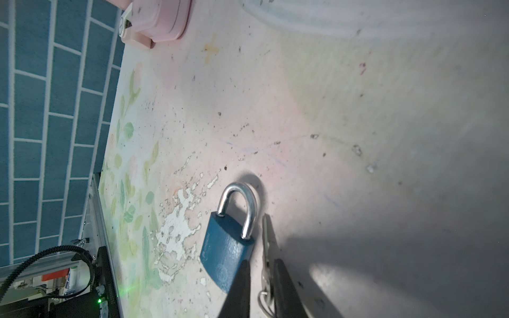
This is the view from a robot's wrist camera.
remaining fingertip advance to the blue padlock at (226, 256): 1.4 cm.
remaining fingertip advance to the key at (266, 242): 1.4 cm.
lateral correction for the blue padlock at (226, 256): Left.
in-plane offset from the gripper axis to the key at (266, 242): Right: 0.6 cm and up: 0.2 cm.
